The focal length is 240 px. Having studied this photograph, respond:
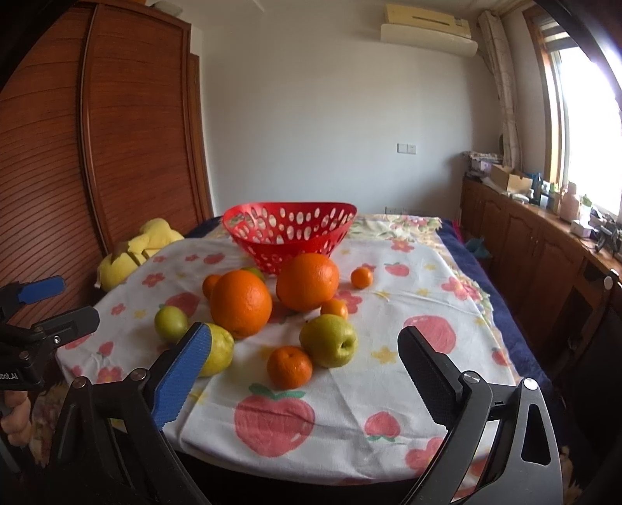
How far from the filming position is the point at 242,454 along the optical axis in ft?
0.500

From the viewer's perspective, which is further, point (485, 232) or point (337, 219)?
point (485, 232)

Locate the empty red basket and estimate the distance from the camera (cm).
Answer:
(290, 233), 53.4 cm

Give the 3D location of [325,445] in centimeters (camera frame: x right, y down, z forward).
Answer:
(1.9, 16.7, 16.3)

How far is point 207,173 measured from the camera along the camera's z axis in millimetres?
2218

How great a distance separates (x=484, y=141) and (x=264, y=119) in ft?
6.840

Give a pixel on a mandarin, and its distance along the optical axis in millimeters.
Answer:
(290, 367), 209 millimeters

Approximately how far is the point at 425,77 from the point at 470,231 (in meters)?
1.428

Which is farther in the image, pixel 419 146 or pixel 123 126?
pixel 419 146

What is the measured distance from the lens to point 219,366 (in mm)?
216

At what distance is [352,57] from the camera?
150.1cm

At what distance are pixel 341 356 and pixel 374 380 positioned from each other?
5.2 cm

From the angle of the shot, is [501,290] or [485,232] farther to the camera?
[485,232]

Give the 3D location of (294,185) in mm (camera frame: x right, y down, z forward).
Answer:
(-96, -678, 2193)

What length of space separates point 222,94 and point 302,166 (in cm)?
112.0

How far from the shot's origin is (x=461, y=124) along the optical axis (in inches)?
61.68

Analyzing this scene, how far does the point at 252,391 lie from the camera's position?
8.57 inches

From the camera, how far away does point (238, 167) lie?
2203 millimetres

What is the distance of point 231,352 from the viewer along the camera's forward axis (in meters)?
0.233

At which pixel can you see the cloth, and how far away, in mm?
(407, 295), 350 mm
